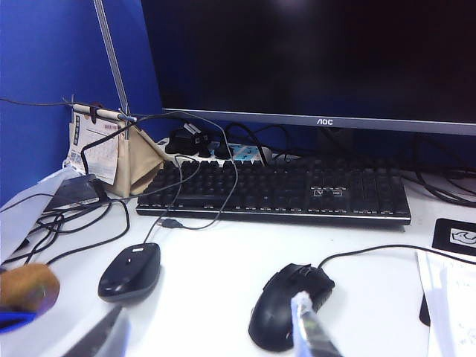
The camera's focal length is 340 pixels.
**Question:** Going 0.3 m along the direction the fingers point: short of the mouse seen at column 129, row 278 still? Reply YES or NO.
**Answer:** NO

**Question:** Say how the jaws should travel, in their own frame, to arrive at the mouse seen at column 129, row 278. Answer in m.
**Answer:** 0.13 m left, 0.22 m down, 0.21 m forward

